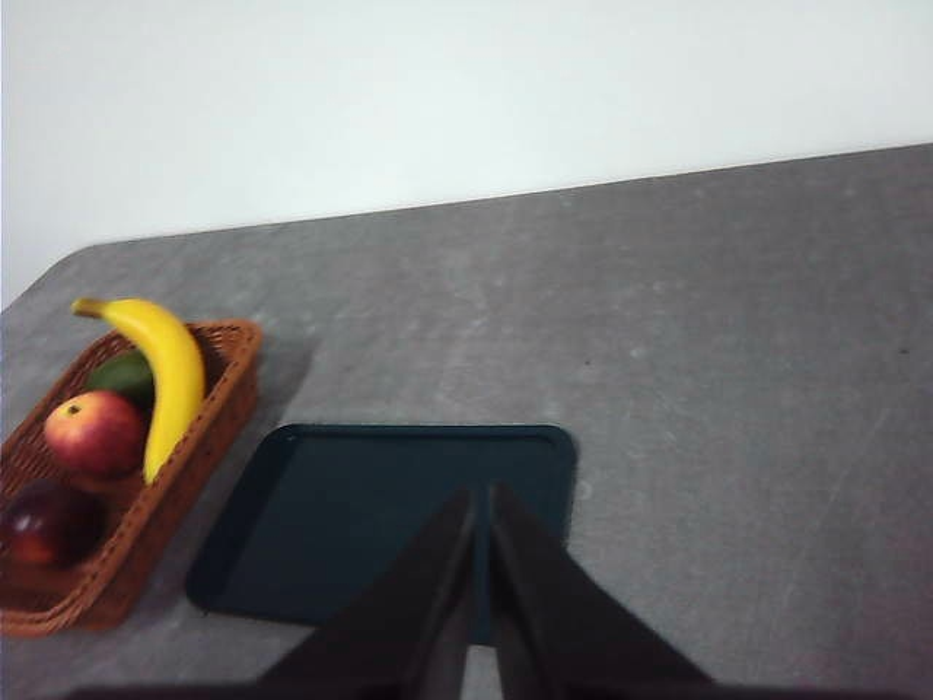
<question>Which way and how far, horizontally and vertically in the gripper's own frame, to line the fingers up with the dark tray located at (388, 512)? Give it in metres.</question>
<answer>It's 0.065 m to the left and 0.211 m down in the gripper's frame.</answer>
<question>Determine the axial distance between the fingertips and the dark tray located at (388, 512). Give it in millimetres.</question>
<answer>Around 296 mm to go.</answer>
